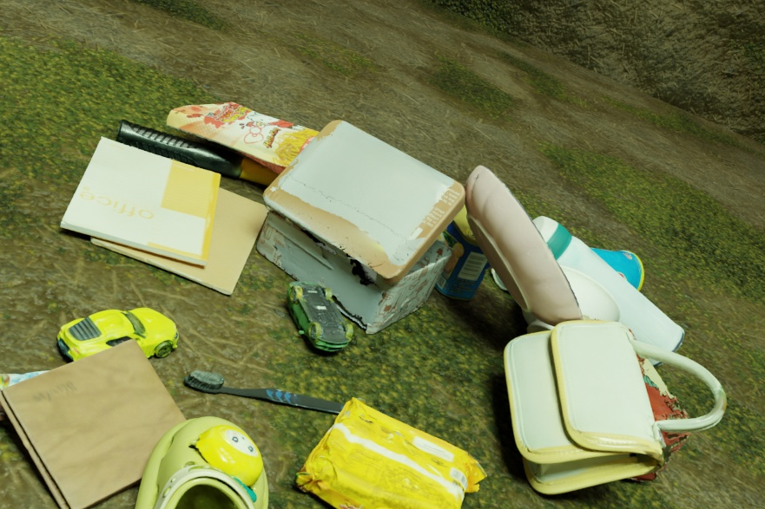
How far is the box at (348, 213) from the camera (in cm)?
84.2
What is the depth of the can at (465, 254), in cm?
96.5
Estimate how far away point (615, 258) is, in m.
1.019
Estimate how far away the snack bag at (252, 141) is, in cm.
98.1
